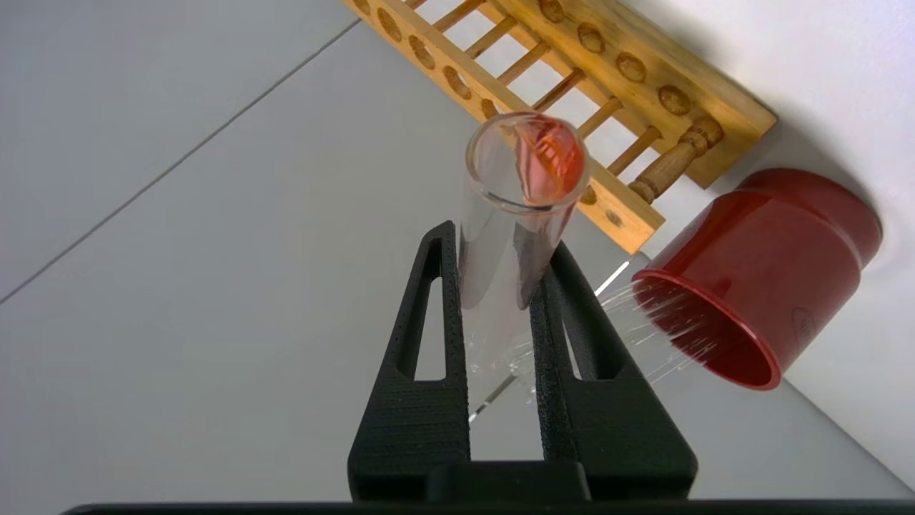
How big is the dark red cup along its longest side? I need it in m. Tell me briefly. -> My estimate is 0.112 m.
